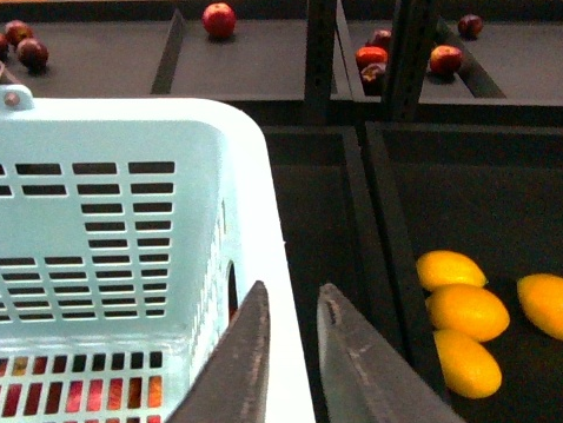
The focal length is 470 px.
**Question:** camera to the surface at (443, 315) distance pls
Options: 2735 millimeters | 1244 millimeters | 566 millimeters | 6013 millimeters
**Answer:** 566 millimeters

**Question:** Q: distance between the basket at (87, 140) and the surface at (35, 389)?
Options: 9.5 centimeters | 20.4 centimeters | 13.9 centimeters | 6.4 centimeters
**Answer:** 20.4 centimeters

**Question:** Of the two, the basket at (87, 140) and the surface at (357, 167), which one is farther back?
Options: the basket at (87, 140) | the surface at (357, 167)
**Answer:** the surface at (357, 167)

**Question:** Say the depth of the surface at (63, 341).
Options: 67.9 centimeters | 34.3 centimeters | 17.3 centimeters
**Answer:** 34.3 centimeters

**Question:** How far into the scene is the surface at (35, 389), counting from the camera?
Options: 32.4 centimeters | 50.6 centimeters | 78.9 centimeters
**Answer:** 32.4 centimeters

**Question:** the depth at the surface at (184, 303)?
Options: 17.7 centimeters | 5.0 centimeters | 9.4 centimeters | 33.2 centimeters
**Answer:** 33.2 centimeters

